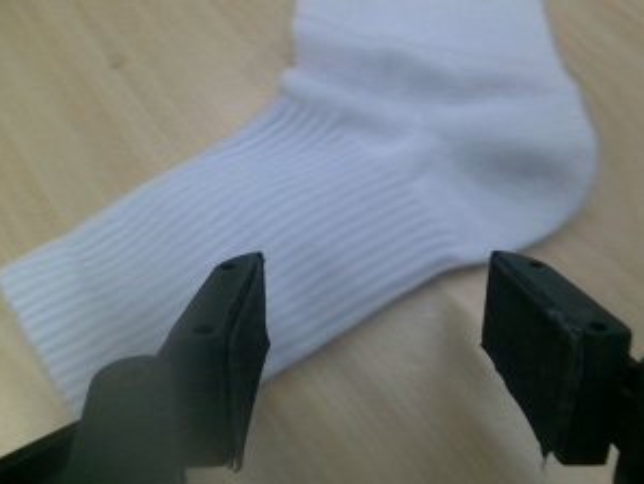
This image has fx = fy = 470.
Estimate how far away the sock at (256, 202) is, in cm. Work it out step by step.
True size: about 18.2 cm
Opposite edges: (22, 323), (555, 50)
Apparent size = sqrt((555 - 22)^2 + (323 - 50)^2) = 599 px
Depth = focal length * true size / apparent size = 470 * 18.2 / 599 = 14.3 cm
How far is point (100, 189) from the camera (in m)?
0.146
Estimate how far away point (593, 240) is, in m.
0.132
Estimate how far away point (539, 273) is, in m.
0.086
